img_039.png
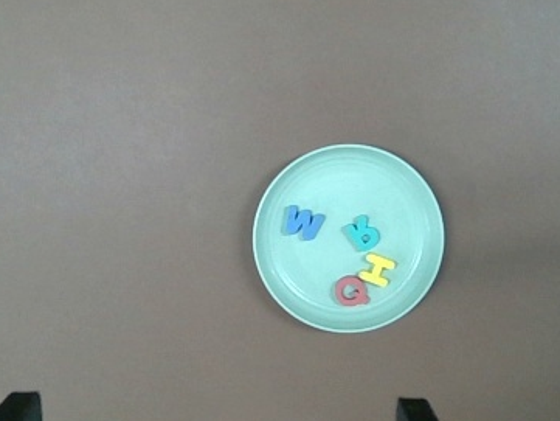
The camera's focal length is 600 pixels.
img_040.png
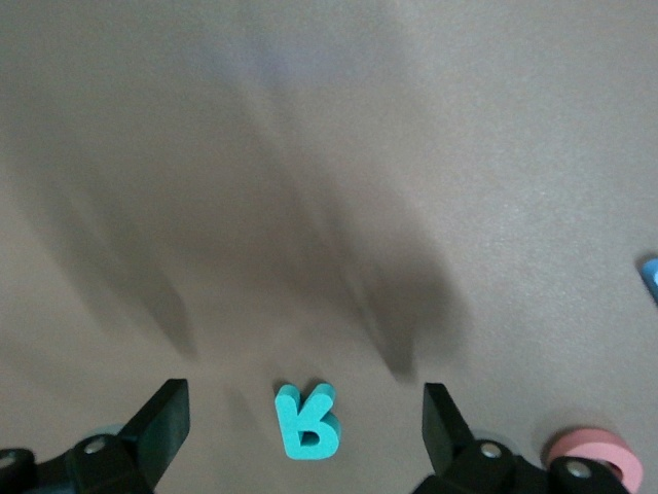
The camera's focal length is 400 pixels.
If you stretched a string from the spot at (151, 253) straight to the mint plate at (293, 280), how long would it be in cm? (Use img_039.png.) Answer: Straight line: 16.1 centimetres.
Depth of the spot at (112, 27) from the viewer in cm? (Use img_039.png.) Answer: Its depth is about 64.2 centimetres.
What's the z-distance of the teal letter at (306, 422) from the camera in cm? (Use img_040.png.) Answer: Approximately 17.2 centimetres.
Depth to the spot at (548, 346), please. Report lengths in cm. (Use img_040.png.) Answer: Maybe 15.4 centimetres.
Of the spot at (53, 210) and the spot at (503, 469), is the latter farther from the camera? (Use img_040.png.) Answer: no
